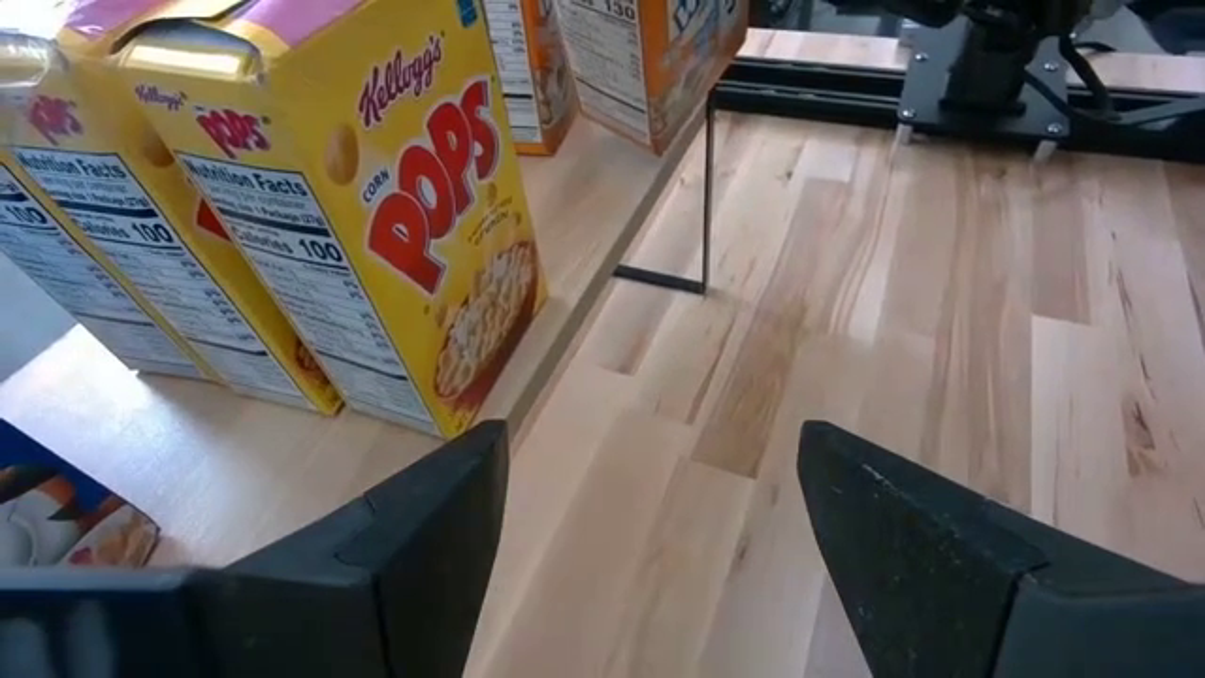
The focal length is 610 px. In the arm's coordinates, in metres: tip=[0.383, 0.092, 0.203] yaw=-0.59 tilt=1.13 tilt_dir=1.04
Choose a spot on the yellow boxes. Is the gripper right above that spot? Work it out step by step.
Yellow boxes: pixel (304, 247)
Where the gripper would land: below the picture
Offset right in the picture ~ -0.077 m
Offset up in the picture ~ 0.048 m
Picture right, in the arm's axes = (cos(yaw), sin(yaw)) = (cos(-0.59), sin(-0.59)) = (0.831, -0.556)
Picture up, in the arm's axes = (-sin(yaw), cos(yaw)) = (0.556, 0.831)
Move = offset right * picture right + offset up * picture up = -0.077 * (0.831, -0.556) + 0.048 * (0.556, 0.831) = (-0.037, 0.083) m
Goal = tip + move = (0.383, 0.092) + (-0.037, 0.083) = (0.346, 0.175) m
Length of the move = sqrt((-0.037)**2 + 0.083**2) = 0.091 m
Lined up (within 0.02 m)? 0.091 >= 0.02, so no
